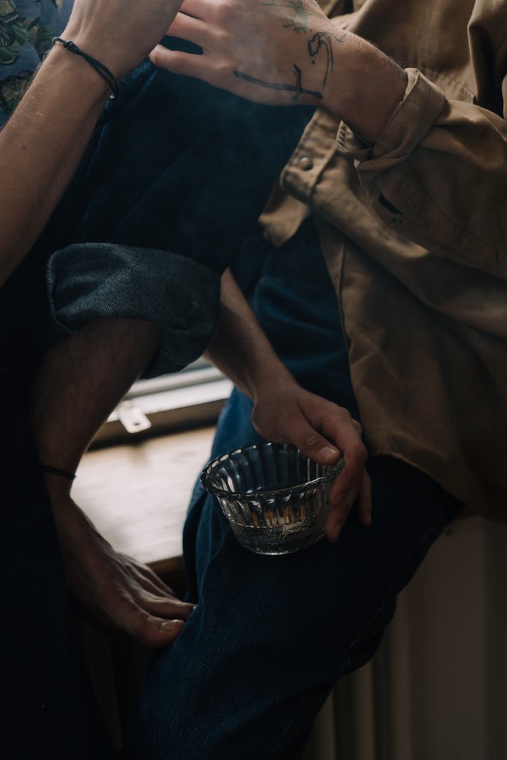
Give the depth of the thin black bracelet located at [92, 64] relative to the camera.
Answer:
Roughly 1016 millimeters.
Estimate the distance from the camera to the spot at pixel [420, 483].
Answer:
Roughly 1181 millimeters.
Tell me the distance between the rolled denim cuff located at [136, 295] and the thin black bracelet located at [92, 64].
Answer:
Roughly 194 millimeters.
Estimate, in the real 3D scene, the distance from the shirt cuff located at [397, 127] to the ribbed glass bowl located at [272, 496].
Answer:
Roughly 336 millimeters.
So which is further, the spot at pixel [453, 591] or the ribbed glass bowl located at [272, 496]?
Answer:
The spot at pixel [453, 591].
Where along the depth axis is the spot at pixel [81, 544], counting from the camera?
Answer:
Roughly 1119 millimeters.
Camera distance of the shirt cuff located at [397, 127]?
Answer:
Roughly 1066 millimeters.
